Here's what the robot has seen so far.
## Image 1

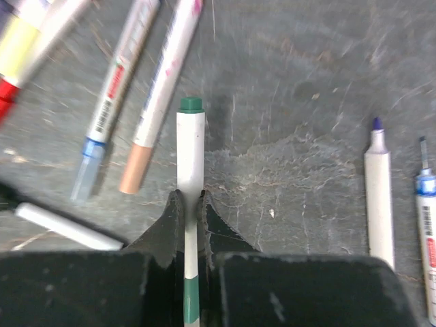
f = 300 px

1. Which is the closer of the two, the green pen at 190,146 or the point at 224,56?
The green pen at 190,146, I think.
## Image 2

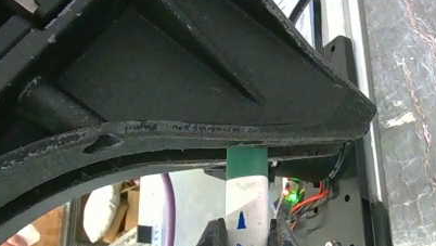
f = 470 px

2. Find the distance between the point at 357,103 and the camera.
The depth is 13.9 cm.
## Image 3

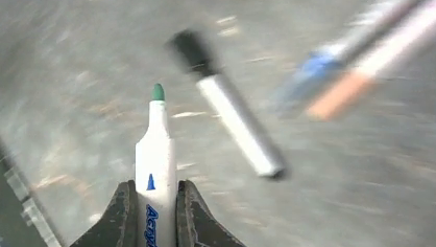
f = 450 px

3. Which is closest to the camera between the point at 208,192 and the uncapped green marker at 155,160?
The uncapped green marker at 155,160, it seems.
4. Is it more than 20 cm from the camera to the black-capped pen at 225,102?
yes
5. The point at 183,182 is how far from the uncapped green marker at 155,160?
Approximately 1.2 cm.
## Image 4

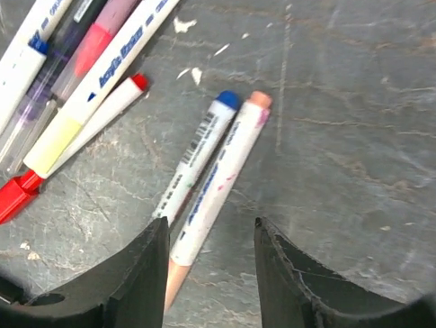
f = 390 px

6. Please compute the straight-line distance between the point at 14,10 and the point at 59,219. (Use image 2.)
Best guess: 368.3 cm.
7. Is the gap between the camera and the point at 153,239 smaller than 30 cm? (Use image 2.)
no
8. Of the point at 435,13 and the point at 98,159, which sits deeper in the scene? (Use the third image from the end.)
The point at 435,13 lies farther out.
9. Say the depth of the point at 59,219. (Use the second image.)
I'd say 353.7 cm.
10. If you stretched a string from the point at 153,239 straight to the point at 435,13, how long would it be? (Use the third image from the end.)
It comes to 56.8 cm.
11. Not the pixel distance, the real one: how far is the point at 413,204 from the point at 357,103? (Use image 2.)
They're about 21.0 cm apart.
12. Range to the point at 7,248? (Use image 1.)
I'd estimate 18.3 cm.
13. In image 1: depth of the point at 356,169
The point at 356,169 sits about 18.5 cm away.
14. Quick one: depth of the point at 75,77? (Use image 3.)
Its depth is about 32.9 cm.
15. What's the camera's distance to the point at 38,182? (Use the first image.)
17.7 cm, roughly.
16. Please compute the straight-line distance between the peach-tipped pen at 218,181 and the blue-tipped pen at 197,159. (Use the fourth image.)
About 1.5 cm.
